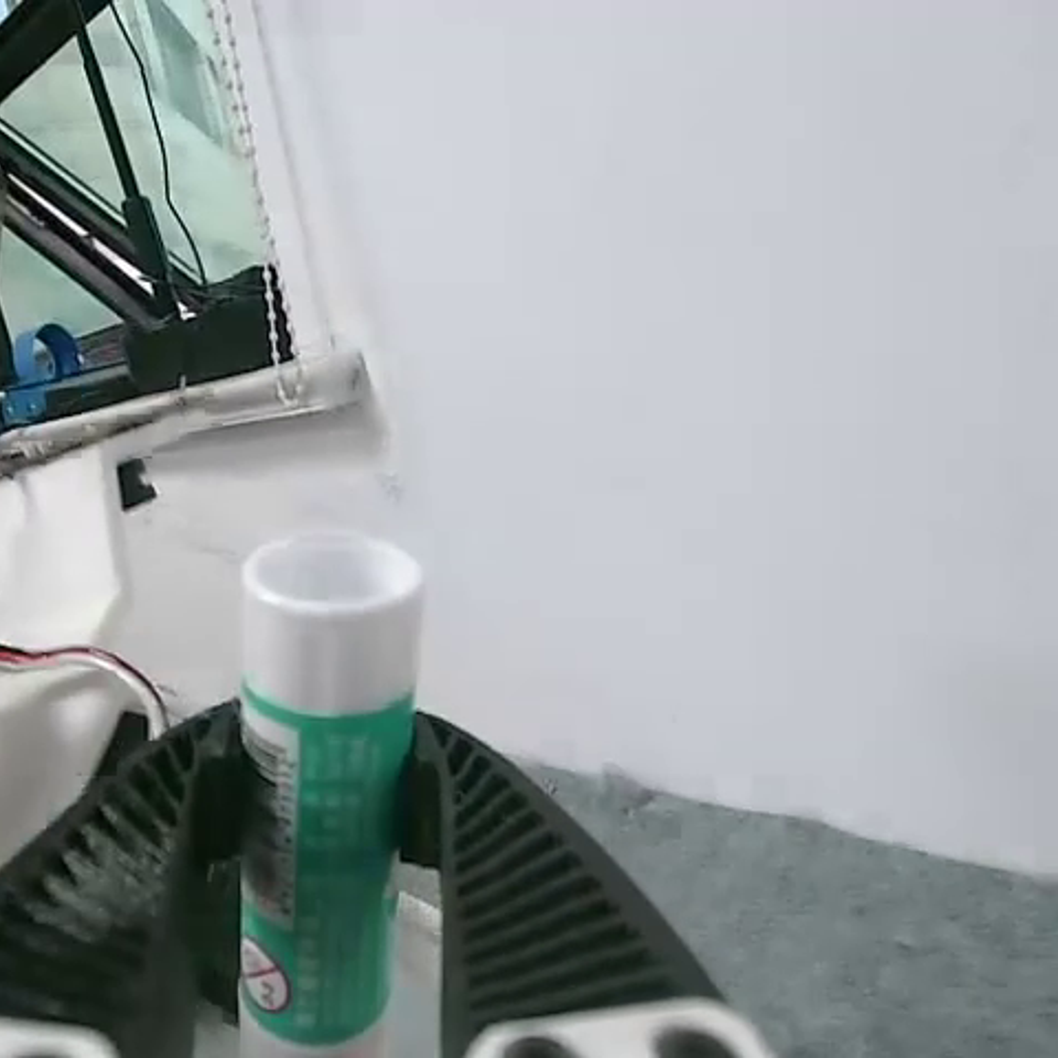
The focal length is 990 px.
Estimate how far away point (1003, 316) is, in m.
0.38
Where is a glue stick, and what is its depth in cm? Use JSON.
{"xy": [331, 616], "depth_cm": 10.7}
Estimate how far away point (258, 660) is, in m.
0.11
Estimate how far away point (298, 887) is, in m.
0.12
